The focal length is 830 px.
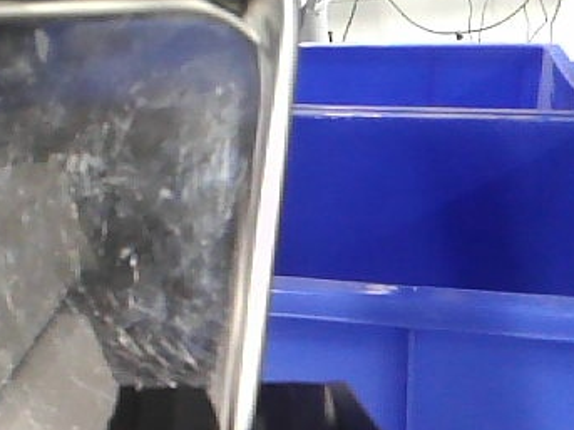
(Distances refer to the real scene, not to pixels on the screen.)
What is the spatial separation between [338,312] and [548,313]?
0.090 metres

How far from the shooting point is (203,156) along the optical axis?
16.9cm

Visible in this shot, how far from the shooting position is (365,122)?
27.41 inches

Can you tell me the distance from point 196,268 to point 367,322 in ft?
0.747

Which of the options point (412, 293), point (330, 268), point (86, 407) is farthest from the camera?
point (330, 268)

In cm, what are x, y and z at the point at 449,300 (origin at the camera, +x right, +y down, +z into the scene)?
(7.2, 3.8, 37.6)

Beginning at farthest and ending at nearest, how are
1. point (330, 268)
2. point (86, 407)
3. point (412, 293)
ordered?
1. point (330, 268)
2. point (412, 293)
3. point (86, 407)

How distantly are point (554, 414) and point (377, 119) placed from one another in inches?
13.72

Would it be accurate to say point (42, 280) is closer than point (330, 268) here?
Yes

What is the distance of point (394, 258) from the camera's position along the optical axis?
74.7cm

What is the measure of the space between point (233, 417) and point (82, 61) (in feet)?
0.319

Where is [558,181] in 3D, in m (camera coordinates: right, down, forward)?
(0.218, -0.027, 0.690)

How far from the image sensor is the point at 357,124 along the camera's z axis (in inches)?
27.46

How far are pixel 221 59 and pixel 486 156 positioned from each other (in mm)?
546

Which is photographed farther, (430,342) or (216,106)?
(430,342)

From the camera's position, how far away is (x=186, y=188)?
0.546 ft

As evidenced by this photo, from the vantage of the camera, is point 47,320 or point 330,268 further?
point 330,268

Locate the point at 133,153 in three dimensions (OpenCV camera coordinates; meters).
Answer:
(-0.032, -0.013, 0.169)

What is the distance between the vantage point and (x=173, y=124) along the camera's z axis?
0.170m

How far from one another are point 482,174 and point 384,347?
348 mm

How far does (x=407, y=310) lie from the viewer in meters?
0.376

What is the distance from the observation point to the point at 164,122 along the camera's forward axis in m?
0.171

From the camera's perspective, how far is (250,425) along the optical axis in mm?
105
